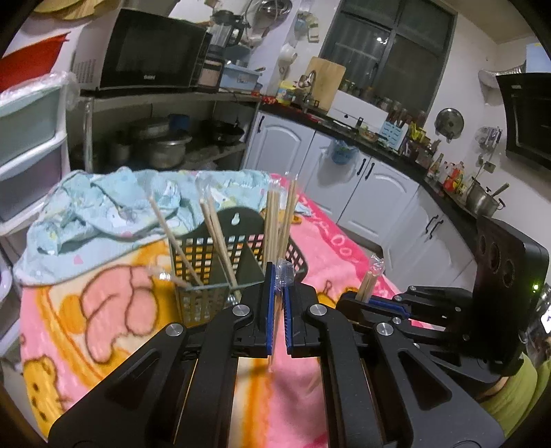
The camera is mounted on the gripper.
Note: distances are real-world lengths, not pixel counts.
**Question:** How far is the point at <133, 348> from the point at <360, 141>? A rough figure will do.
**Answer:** 152 centimetres

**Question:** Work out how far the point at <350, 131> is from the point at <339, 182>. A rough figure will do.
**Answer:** 47 centimetres

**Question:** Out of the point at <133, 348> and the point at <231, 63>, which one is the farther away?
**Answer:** the point at <231, 63>

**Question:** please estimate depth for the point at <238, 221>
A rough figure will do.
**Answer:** 28 centimetres

